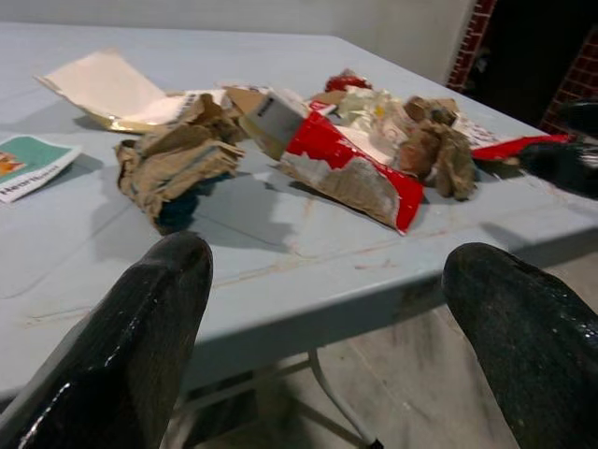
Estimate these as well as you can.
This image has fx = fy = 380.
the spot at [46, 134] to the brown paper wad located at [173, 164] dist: 19.5 cm
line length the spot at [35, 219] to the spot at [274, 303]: 16.2 cm
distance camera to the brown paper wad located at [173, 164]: 21.5 cm
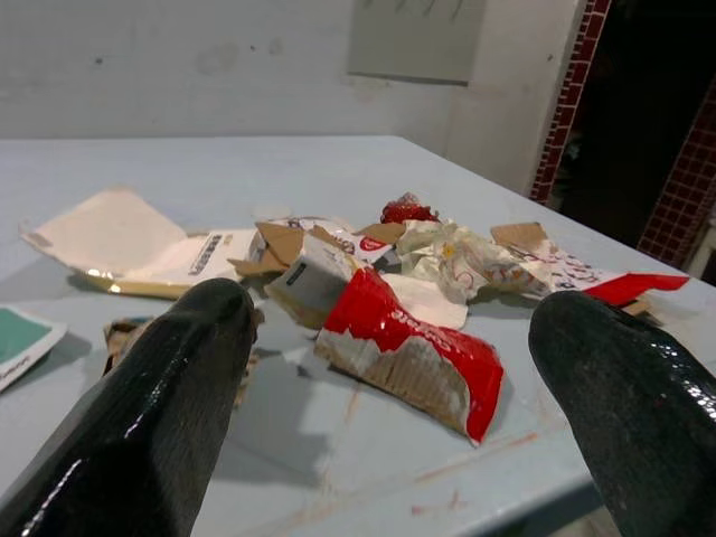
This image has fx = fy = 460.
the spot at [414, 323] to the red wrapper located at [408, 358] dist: 2.2 cm
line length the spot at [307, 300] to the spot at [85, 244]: 19.0 cm
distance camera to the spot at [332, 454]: 23.2 cm
